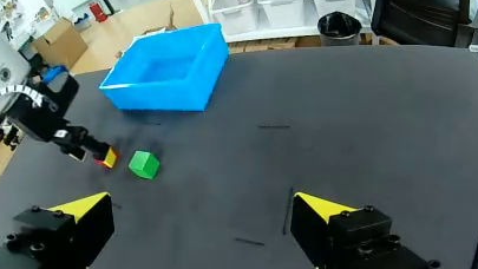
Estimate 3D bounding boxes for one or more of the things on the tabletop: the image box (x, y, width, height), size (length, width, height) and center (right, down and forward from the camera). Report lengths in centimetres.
1. green cube: [129, 151, 30, 28]; [3.3, 3.2, 2.8]; [-13.9, 5.1, 35.5] cm

